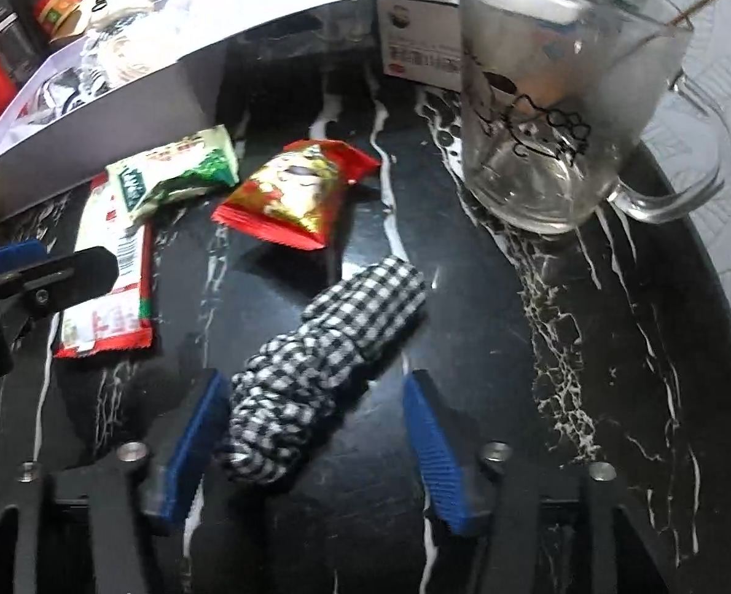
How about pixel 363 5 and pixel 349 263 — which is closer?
pixel 349 263

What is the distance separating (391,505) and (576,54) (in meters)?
0.149

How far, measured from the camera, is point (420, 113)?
201 mm

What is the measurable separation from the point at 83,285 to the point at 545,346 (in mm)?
174

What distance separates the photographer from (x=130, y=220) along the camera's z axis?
16.3cm

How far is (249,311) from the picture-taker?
15.1 cm

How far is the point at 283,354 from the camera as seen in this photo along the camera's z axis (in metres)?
0.117

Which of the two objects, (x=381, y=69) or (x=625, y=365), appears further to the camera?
(x=381, y=69)

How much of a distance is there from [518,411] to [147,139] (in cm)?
24.6

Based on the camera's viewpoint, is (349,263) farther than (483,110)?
Yes

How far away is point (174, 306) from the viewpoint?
15.4cm

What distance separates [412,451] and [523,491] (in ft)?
0.202

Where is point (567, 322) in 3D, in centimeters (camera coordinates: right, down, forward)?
(8.3, 1.1, 13.8)

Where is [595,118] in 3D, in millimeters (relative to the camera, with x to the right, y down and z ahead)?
(74, -53, 92)

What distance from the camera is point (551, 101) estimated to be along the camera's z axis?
94 mm

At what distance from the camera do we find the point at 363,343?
0.127 meters

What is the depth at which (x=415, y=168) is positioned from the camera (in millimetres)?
180

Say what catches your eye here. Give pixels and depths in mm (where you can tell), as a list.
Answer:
- glass mug (556,103)
- black-and-white checked cloth scrunchie (322,355): 120 mm
